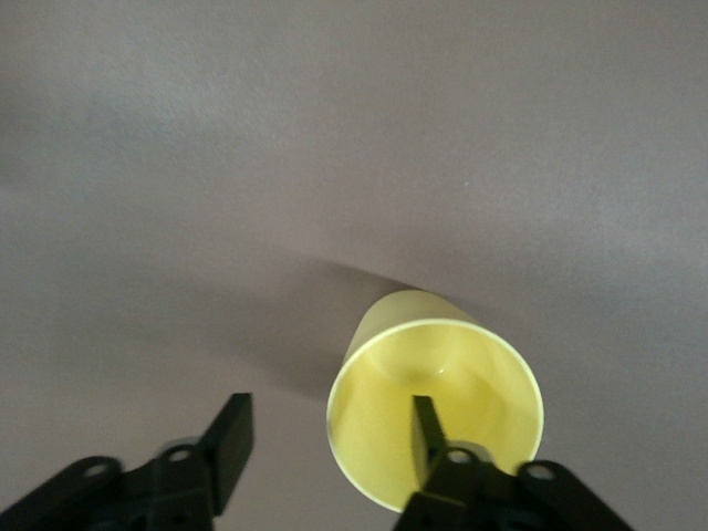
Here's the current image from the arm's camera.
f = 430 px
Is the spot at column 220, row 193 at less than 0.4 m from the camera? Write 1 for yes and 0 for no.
1
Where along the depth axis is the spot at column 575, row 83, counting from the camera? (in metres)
0.202 m
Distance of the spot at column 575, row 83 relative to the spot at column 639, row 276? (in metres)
0.103 m
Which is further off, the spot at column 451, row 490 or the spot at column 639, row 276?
the spot at column 639, row 276
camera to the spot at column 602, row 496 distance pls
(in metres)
0.247 m
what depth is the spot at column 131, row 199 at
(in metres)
0.217 m
